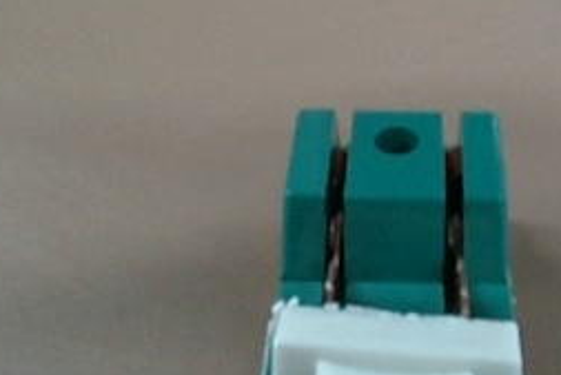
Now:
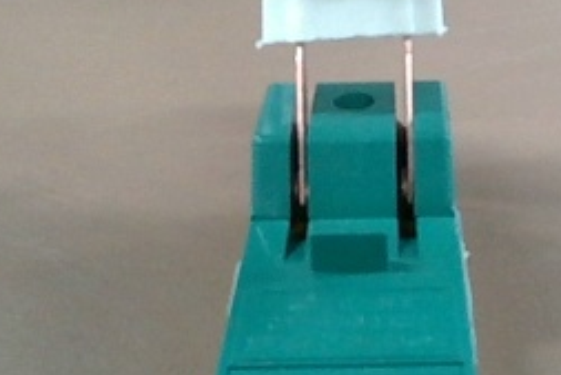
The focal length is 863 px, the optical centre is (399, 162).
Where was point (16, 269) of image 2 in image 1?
[26, 284]
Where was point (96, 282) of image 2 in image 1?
[112, 304]
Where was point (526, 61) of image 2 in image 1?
out of view
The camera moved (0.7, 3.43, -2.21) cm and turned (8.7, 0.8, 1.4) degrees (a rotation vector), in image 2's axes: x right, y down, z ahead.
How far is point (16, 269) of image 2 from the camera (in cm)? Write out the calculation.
In image 1: (26, 284)
Lens distortion: small
Corrected for the turn = (26, 284) rotated by (-8.7, -0.8, -1.4) degrees = (3, 433)
Disparity in y = 433 − 269 = 164 px
Pixels from centre = 433 − 162 = 271 px
Depth = (focal length × move down − pixels from centre × move ahead) ÷ disparity = (863 × 3.43 − 271 × (-2.21)) ÷ 164 = (2960.09 − (-598.91)) ÷ 164 = 3559 ÷ 164 = 21.7 cm
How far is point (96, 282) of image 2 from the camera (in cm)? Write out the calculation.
In image 1: (112, 304)
Lens distortion: small
Corrected for the turn = (112, 304) rotated by (-8.7, -0.8, -1.4) degrees = (93, 452)
Disparity in y = 452 − 282 = 170 px
Pixels from centre = 452 − 162 = 290 px
Depth = (focal length × move down − pixels from centre × move ahead) ÷ disparity = (863 × 3.43 − 290 × (-2.21)) ÷ 170 = (2960.09 − (-640.9)) ÷ 170 = 3600.99 ÷ 170 = 21.2 cm
